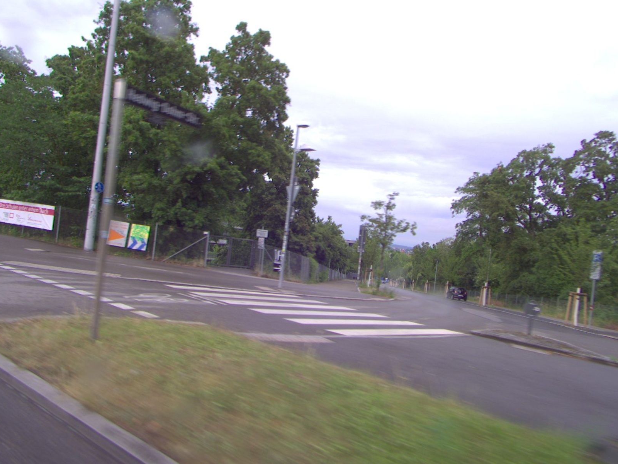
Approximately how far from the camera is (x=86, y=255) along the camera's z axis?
1470 cm

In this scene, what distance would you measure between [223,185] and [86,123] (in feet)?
20.2

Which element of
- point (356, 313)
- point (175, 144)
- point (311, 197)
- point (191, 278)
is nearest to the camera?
point (356, 313)

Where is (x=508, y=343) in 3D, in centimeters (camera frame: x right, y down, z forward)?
(487, 262, 920)

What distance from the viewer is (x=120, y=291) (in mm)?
8691

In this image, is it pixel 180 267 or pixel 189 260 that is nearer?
pixel 180 267

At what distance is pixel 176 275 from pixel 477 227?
51.5 metres

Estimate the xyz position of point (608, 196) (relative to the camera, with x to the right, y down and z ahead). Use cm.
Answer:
(2459, -280, 3116)

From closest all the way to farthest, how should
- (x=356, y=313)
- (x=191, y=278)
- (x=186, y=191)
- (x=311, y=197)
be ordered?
(x=356, y=313) < (x=191, y=278) < (x=186, y=191) < (x=311, y=197)

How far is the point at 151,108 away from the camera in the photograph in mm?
4321

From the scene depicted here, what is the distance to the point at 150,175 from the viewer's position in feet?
55.7

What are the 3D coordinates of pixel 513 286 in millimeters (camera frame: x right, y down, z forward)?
(21179, 5442, 39149)

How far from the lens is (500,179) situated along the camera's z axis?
39.8 metres

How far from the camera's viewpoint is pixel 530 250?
3877 centimetres

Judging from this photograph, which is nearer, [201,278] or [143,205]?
[201,278]

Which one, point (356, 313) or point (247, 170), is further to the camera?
point (247, 170)

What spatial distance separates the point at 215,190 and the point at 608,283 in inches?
1020

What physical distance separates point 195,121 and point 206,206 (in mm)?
14037

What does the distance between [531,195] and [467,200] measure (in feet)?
54.2

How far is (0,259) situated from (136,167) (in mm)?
7696

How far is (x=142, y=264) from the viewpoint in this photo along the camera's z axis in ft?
47.1

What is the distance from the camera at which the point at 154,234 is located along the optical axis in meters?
16.4

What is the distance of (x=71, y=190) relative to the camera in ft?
52.9
